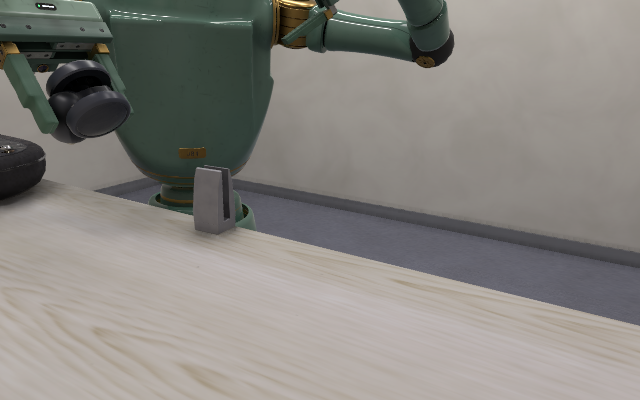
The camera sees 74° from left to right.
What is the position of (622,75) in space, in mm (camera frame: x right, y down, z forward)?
(1427, -587, 2005)

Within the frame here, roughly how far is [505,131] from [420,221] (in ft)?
2.370

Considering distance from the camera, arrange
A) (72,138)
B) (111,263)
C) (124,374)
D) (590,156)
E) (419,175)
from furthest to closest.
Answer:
(419,175) > (590,156) > (72,138) > (111,263) > (124,374)

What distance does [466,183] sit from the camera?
97.43 inches

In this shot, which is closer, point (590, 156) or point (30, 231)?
point (30, 231)

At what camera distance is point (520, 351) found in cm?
28.3

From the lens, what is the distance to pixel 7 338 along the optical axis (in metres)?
0.280

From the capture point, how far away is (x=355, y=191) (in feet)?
9.304

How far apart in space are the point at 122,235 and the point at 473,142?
7.398 feet

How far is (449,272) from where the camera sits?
2.051m

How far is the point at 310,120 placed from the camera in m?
2.865

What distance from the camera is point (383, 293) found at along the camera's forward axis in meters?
0.351

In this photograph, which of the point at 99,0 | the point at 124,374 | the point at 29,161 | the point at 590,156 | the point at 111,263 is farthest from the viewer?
the point at 590,156

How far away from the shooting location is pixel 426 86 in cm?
244.6

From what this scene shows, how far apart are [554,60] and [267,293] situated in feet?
7.488

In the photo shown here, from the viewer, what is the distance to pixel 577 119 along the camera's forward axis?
2.134m

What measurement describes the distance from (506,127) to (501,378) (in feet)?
7.501

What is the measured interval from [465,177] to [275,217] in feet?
3.885

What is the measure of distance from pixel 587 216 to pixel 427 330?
2328 mm

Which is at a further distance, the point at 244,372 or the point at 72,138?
the point at 72,138

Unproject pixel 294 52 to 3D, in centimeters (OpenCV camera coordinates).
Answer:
(-16.8, -97.0, 279.6)

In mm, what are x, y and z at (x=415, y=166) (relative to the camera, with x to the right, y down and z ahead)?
(583, -205, 2596)

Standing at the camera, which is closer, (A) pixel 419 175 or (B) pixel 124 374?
(B) pixel 124 374
